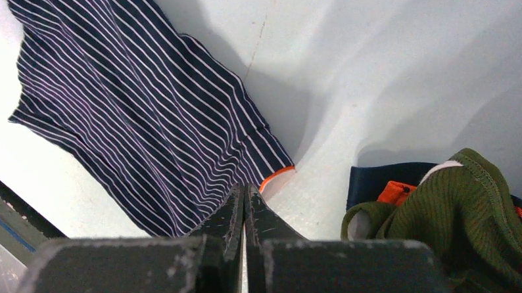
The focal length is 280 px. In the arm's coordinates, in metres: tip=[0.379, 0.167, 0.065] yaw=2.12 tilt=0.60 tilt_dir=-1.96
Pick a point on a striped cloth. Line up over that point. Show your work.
Striped cloth: at (131, 98)
Going straight down, the gripper lands at: (264, 163)
Offset right in the image ≈ -0.115 m
Offset up in the image ≈ 0.029 m
Image right, in the arm's axes = (cos(yaw), sin(yaw)) = (cos(2.12), sin(2.12)) = (-0.522, 0.853)
Image up, in the arm's axes = (-sin(yaw), cos(yaw)) = (-0.853, -0.522)
Move = offset right × image right + offset up × image up = -0.115 × (-0.522, 0.853) + 0.029 × (-0.853, -0.522) = (0.035, -0.113) m
Goal = tip + move = (0.379, 0.167) + (0.035, -0.113) = (0.414, 0.054) m
Distance to move = √(0.035² + (-0.113)²) = 0.118 m
Already lined up (within 0.02 m)? 0.118 ≥ 0.02, so no
